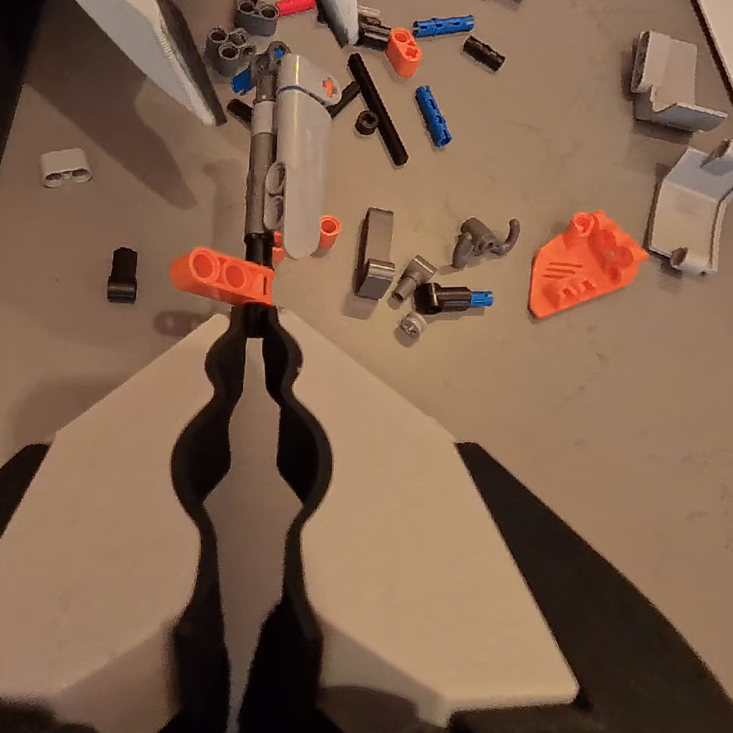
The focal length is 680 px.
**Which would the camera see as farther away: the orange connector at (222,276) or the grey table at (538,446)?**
grey table

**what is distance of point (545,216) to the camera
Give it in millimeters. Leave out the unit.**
252

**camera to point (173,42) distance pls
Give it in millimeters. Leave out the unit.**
144

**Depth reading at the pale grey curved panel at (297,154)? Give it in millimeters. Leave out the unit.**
147

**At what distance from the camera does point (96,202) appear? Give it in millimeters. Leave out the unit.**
205

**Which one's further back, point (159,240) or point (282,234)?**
point (159,240)

